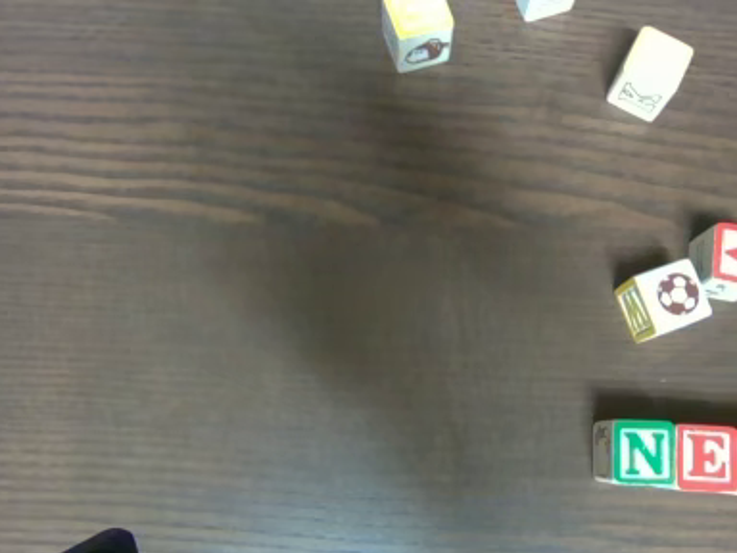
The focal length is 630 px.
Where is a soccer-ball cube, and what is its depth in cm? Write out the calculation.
Location: (668, 300)
Opposite edges: (622, 316), (699, 285)
Apparent size = √((699 − 622)² + (316 − 285)²) = 83 px
Physical size ≈ 3.9 cm
Depth = focal length × physical size ÷ apparent size = 630 × 3.9 ÷ 83 = 29.6 cm
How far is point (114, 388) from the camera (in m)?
0.302
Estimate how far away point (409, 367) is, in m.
0.314
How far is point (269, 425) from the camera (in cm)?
30.5
